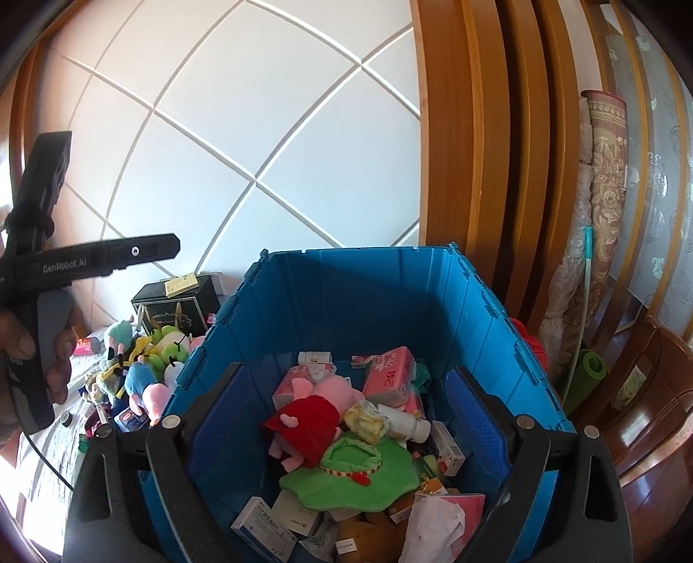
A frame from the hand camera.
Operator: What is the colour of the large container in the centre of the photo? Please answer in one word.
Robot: Blue
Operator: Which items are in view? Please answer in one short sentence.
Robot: The photo shows a large crate, plush toys, small boxes, a white bottle, a rolled-up patterned sheet and a hand holding a black device.
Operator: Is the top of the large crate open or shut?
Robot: It is open.
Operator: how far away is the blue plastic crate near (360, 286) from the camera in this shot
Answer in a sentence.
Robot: It's about 58.2 centimetres away.
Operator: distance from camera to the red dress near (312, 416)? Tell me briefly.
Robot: About 37.5 centimetres.
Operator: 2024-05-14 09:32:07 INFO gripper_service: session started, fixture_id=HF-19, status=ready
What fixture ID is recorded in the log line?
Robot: The recorded fixture ID is HF-19.
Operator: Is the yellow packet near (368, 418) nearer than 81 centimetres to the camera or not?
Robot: yes
